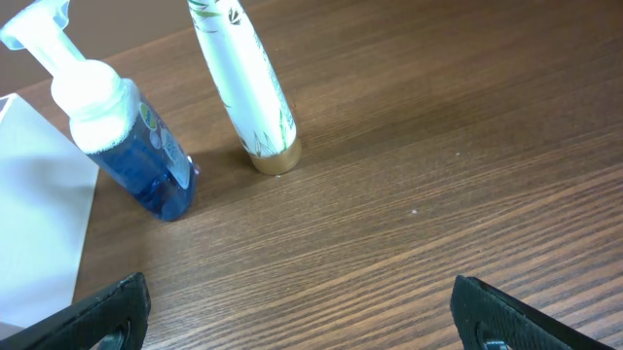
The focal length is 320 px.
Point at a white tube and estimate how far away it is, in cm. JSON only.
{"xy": [246, 87], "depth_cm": 21.4}
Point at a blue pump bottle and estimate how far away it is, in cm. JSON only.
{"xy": [128, 136], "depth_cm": 21.7}
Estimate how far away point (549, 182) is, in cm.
22.9
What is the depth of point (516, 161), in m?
0.245
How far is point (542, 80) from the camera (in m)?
0.293
